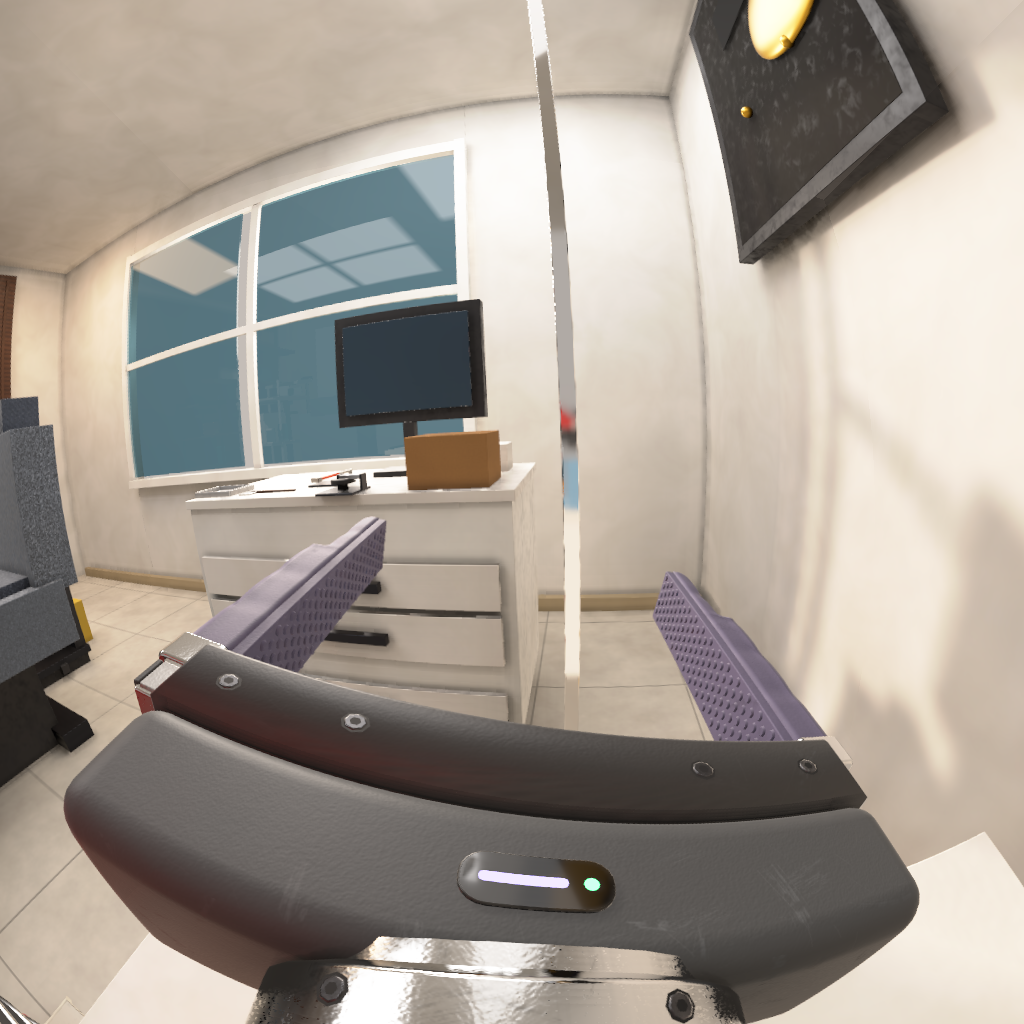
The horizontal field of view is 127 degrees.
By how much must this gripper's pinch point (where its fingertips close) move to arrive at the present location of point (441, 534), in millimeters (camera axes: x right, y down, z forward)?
(-189, 32, 984)

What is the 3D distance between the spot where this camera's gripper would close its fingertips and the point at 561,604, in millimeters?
2311

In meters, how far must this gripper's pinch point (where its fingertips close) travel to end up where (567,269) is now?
0.689

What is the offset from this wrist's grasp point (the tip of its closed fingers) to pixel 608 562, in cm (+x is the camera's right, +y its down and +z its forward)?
(51.2, 24.4, 222.4)

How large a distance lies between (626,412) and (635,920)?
2.353 m

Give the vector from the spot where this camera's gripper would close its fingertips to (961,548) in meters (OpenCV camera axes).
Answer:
(0.767, 0.036, 0.317)

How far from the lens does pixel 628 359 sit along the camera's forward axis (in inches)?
86.42

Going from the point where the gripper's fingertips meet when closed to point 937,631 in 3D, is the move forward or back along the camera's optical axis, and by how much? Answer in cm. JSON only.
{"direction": "forward", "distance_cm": 36.6}

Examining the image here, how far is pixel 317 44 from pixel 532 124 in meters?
1.263

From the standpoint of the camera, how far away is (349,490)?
121.0cm

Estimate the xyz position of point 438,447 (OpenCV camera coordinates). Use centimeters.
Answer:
(-18.8, -16.5, 116.4)

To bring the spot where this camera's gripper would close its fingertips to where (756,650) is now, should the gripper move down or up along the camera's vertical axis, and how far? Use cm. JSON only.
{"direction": "down", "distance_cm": 2.0}

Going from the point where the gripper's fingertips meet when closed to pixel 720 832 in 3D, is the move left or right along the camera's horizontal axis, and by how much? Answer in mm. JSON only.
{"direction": "right", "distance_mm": 25}

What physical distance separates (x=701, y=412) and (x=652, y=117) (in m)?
1.759

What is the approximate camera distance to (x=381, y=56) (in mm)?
1423

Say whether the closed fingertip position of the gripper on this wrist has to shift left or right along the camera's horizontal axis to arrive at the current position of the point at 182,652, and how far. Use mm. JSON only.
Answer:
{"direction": "left", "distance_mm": 77}

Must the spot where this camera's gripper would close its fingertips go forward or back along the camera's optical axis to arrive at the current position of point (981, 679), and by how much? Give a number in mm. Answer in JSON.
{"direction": "forward", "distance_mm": 227}

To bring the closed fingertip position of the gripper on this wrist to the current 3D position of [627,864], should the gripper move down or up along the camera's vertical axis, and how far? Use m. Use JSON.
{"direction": "down", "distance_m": 0.019}

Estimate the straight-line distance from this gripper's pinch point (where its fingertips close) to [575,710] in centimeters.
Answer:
80.4

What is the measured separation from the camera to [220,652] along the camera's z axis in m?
0.072
